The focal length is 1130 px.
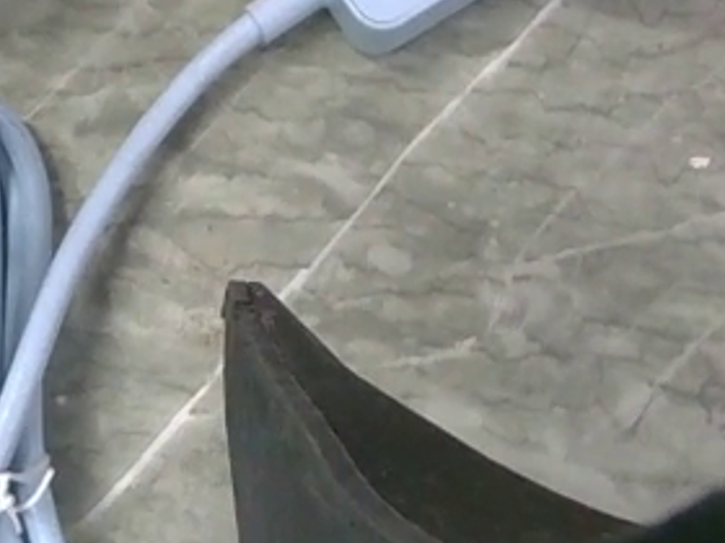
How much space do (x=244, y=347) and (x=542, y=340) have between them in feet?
0.518

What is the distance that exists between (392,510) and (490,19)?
0.711ft

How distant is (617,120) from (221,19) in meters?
0.096

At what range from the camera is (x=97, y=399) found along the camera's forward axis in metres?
0.262

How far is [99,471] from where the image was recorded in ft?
0.854

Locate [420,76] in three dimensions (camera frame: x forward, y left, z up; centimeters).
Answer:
(27.6, -1.3, 4.7)

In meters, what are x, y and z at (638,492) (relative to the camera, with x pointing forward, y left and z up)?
(0.269, -0.057, -0.047)

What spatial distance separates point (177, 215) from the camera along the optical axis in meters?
0.268

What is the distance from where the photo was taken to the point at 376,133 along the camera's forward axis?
10.77 inches

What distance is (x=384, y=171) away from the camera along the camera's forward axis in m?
0.273

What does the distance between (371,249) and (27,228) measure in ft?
0.264

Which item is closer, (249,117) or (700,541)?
(700,541)

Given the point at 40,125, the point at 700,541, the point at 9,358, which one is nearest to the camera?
the point at 700,541

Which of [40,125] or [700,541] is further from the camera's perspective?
[40,125]

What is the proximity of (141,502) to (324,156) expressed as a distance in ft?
0.302

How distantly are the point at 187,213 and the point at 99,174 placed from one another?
0.078ft

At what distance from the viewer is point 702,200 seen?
0.909 ft

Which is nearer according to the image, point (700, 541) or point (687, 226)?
point (700, 541)

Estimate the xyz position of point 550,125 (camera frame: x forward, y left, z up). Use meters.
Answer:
(0.277, -0.042, 0.035)

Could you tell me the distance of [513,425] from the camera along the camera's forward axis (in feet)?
0.880

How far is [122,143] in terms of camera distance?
0.883 feet

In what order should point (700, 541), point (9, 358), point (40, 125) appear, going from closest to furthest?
point (700, 541), point (9, 358), point (40, 125)

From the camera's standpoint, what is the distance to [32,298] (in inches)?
9.72
